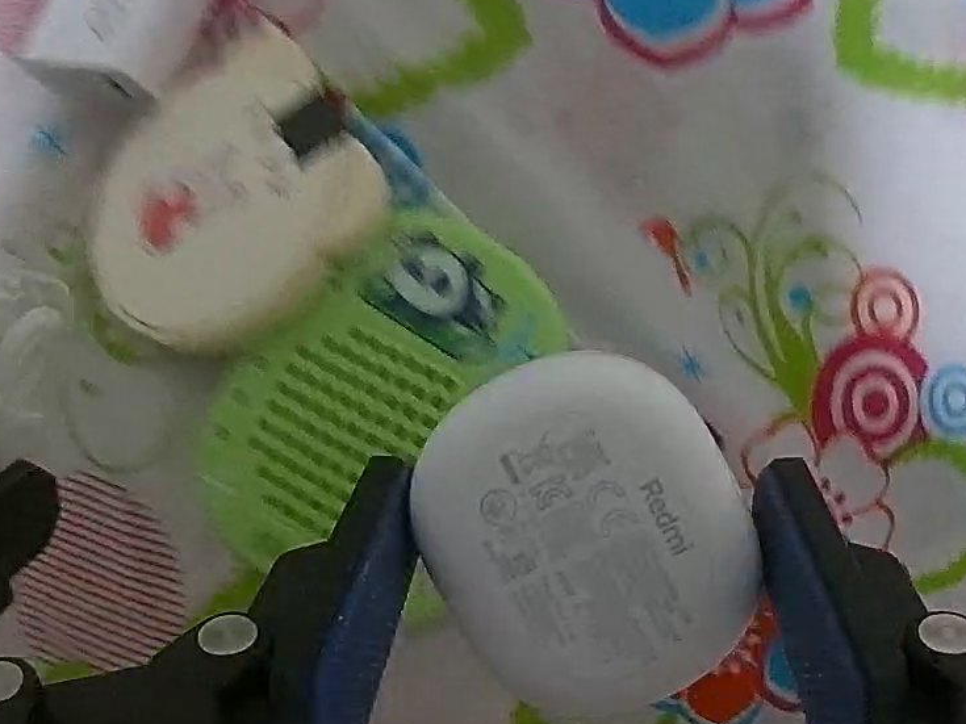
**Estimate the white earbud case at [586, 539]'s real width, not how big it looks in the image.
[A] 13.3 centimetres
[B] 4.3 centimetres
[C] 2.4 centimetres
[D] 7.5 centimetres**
[B] 4.3 centimetres

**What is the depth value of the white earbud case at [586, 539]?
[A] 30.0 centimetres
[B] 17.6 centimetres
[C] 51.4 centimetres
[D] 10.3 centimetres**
[D] 10.3 centimetres

